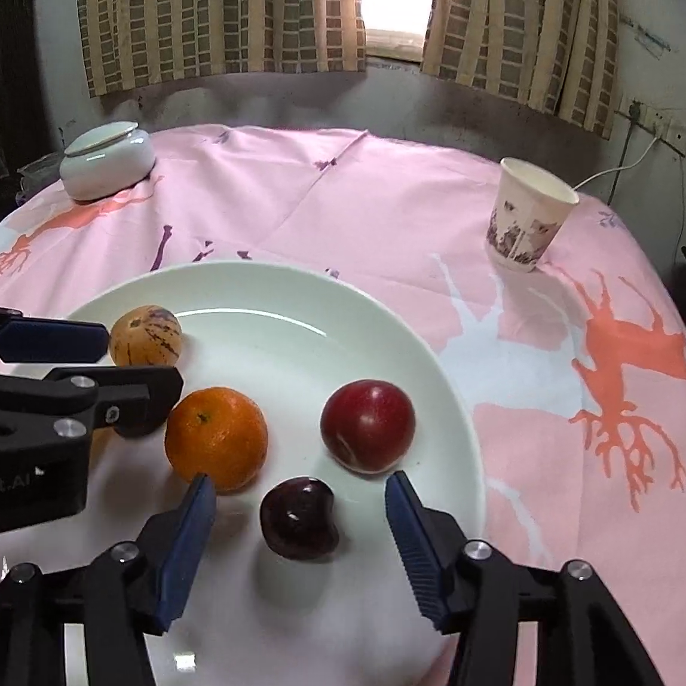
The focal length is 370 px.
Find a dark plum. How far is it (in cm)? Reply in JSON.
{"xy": [298, 526], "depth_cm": 12.9}
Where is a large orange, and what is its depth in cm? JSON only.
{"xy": [215, 434], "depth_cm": 13.9}
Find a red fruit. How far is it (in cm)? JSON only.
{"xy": [367, 423], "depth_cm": 14.1}
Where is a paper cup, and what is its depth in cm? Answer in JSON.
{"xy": [533, 202], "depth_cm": 21.0}
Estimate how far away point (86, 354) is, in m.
0.144
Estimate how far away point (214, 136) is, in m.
0.488
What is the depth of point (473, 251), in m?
0.278
